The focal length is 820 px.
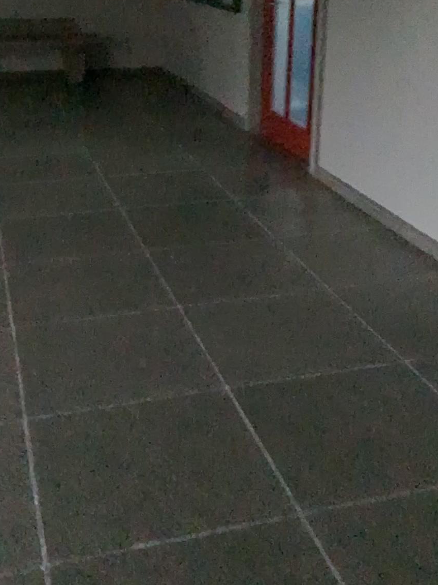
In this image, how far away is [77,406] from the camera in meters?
2.76

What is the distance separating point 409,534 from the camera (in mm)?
2212

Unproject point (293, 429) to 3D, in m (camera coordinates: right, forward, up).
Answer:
(0.24, 2.65, -0.43)

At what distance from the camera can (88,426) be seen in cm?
265

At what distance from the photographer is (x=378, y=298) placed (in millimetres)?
3532

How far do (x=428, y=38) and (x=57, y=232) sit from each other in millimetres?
2085

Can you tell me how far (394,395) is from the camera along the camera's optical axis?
283cm

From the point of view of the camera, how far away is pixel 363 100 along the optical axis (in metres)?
4.60

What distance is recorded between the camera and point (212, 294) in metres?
3.58

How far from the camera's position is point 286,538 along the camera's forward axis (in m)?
2.20

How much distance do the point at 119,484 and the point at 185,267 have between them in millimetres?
1597

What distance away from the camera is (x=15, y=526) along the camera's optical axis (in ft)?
7.30

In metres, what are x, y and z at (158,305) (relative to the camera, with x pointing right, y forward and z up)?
(-0.26, 3.47, -0.06)

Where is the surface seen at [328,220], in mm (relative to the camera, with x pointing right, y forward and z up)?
(590, 4424, 387)
